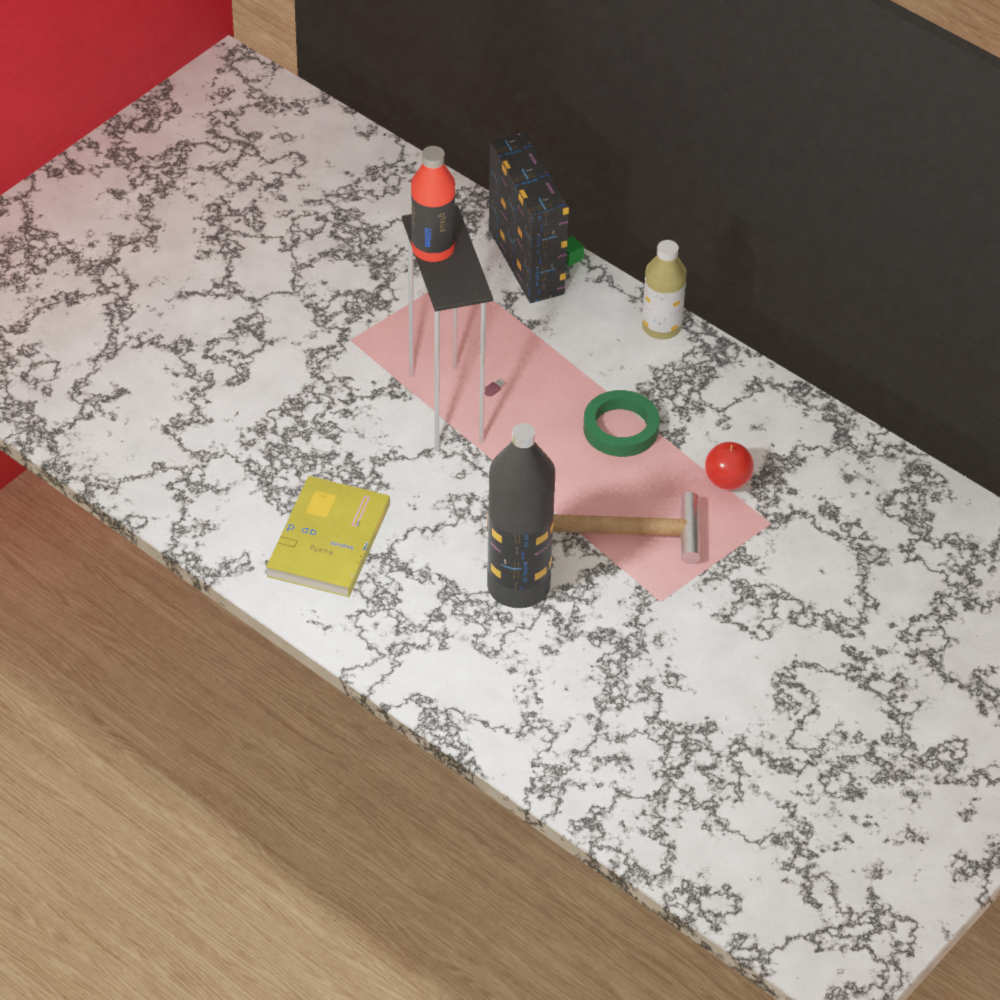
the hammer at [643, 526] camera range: 14 feet
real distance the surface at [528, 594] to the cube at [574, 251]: 2 feet
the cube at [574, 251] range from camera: 15 feet
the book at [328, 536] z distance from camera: 14 feet
